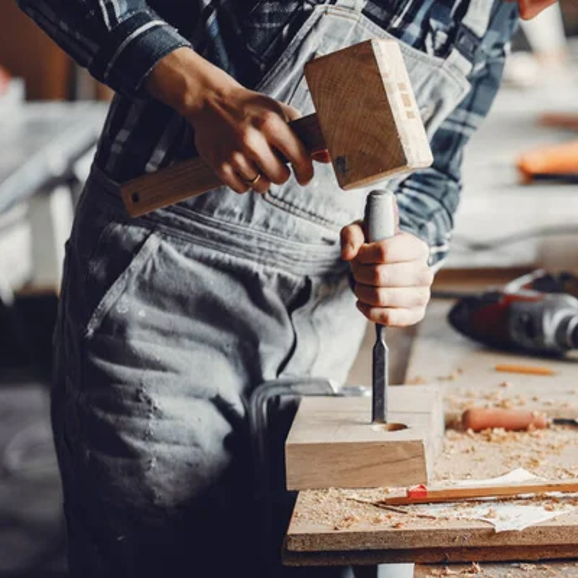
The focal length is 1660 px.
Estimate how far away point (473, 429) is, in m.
1.939
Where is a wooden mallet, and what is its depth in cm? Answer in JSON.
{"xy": [335, 126], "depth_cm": 170.8}
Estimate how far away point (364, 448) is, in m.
1.776
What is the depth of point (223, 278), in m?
1.940
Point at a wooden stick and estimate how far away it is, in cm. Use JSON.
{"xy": [529, 489], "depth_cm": 172.8}
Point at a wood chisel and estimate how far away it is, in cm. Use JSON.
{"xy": [379, 233], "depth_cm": 180.4}
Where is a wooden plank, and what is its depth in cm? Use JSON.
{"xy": [513, 552], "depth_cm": 169.5}
